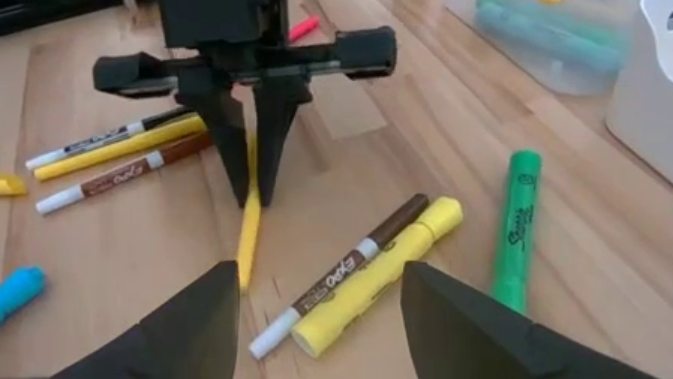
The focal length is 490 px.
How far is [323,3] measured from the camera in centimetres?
48.0

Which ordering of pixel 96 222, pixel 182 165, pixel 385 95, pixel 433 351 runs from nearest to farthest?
pixel 433 351, pixel 96 222, pixel 182 165, pixel 385 95

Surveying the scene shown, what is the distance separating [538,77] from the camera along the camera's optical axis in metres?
0.378

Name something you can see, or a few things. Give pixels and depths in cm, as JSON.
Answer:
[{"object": "green highlighter", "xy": [516, 228], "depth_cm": 27.0}]

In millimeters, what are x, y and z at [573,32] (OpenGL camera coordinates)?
(156, 104, -344)

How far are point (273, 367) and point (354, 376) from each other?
3.9 cm

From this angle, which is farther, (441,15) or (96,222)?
(441,15)

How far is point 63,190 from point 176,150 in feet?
0.263

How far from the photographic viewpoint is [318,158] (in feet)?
1.097

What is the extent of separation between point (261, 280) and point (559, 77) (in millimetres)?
257

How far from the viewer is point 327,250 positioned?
0.283 metres

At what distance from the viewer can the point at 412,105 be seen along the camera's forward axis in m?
0.368

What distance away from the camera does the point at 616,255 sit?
0.908 feet

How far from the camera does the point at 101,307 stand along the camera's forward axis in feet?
0.852

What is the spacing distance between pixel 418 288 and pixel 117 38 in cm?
46.0

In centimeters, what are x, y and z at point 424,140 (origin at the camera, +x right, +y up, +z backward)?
(5.9, 3.4, -34.2)

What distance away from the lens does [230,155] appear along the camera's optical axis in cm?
29.8

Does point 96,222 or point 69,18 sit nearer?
point 96,222
